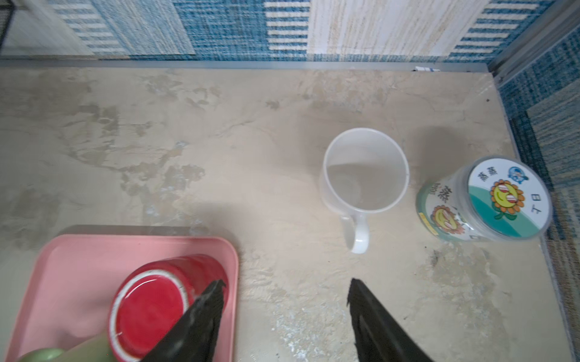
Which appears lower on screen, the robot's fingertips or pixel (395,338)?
pixel (395,338)
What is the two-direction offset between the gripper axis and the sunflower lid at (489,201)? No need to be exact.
right: 20cm and down: 2cm
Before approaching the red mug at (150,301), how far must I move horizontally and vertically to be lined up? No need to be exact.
left: 12cm and down: 9cm
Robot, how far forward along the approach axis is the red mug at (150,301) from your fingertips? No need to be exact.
~6cm
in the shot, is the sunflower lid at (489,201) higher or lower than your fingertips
higher
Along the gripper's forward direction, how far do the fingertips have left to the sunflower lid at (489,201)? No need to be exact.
~11cm
